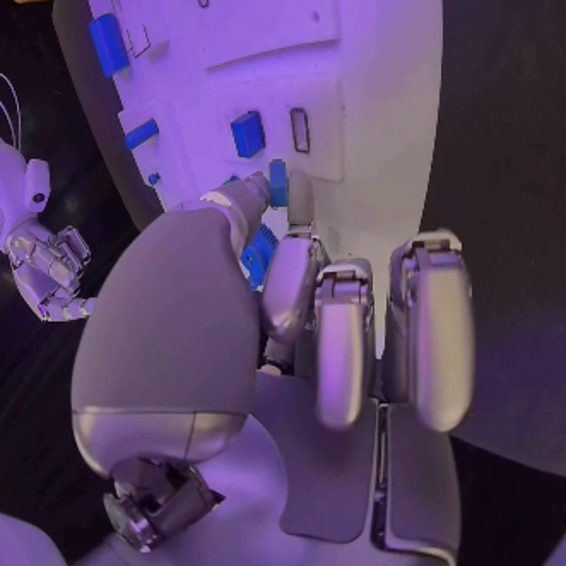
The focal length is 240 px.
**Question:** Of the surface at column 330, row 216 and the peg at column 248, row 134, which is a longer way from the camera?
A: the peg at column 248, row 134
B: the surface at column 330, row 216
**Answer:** B: the surface at column 330, row 216

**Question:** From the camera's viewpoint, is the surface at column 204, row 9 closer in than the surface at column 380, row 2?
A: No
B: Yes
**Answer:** A: No

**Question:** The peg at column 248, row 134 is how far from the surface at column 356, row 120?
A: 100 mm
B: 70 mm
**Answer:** B: 70 mm

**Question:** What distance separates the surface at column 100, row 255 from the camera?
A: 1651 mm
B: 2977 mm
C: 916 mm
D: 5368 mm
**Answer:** C: 916 mm

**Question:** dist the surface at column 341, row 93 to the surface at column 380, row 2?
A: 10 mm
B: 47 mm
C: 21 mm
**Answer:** B: 47 mm

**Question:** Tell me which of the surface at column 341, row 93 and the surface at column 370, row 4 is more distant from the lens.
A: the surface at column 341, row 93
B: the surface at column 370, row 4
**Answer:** A: the surface at column 341, row 93

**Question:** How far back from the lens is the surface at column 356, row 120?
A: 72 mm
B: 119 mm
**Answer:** B: 119 mm

